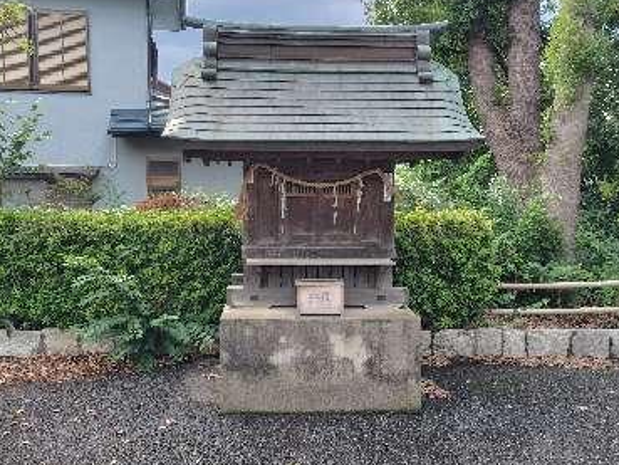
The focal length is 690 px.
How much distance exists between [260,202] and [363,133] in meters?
1.33

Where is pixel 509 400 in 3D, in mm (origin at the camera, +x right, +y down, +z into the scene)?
(2194, 1845, 7569)

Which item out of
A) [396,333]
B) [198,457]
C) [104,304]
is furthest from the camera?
[104,304]

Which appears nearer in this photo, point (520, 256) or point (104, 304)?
point (104, 304)

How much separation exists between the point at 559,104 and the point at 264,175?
7331 millimetres

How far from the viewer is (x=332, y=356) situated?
715cm

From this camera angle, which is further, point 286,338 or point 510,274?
point 510,274

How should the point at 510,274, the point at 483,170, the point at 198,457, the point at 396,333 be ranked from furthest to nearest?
the point at 483,170 → the point at 510,274 → the point at 396,333 → the point at 198,457

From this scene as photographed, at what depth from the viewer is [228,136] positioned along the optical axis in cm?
671

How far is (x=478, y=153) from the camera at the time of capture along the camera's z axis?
16313 mm

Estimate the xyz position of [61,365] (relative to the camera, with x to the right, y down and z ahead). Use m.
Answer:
(-3.11, 1.66, 8.63)

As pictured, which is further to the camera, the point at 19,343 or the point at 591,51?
the point at 591,51

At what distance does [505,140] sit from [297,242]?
337 inches

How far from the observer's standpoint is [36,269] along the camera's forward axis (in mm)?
8813

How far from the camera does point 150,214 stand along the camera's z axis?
9160 millimetres

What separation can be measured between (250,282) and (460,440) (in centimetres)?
272

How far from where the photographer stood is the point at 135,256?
29.1 feet

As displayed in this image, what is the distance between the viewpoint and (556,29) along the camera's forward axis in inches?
482

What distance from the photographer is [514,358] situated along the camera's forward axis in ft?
30.0

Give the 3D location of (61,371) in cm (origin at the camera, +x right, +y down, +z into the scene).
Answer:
(-303, 170, 839)

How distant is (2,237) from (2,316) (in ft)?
3.40

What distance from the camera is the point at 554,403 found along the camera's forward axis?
294 inches

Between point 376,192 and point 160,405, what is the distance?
10.5 ft
